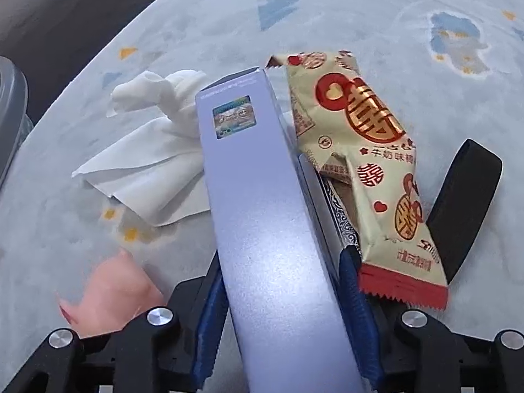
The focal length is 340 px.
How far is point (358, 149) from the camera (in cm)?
11.8
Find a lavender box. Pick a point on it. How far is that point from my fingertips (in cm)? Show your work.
Where the fingertips would meet: at (290, 263), depth ≈ 12.9 cm
Lavender box: at (280, 241), depth ≈ 10.0 cm
Forward = object depth - fingertip depth = 10.0 - 12.9 = -2.9 cm
Right of the fingertips ≈ -0.3 cm
Down from the fingertips ≈ -1.5 cm
Distance = sqrt(forward^2 + right^2 + down^2) = sqrt((-2.9)^2 + (-0.3)^2 + (-1.5)^2) = 3.3 cm
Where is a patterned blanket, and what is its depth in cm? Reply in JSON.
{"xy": [507, 75], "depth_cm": 20.5}
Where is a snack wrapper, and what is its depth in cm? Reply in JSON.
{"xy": [364, 159], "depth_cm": 11.5}
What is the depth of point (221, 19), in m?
0.243
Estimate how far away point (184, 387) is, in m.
0.065
